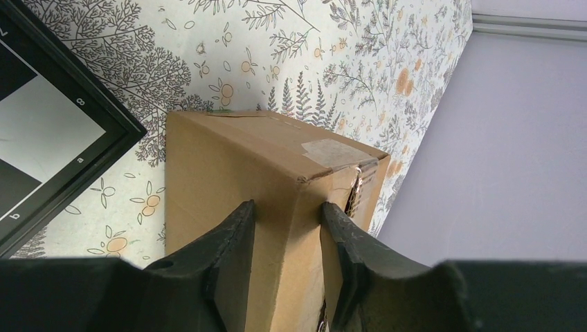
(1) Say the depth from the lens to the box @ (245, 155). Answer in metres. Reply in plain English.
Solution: Close to 0.146 m.
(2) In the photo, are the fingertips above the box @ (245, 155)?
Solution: No.
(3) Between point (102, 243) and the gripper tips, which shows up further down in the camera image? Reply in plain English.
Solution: Point (102, 243) is further down in the camera image.
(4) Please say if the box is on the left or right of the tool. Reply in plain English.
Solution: Looks like left.
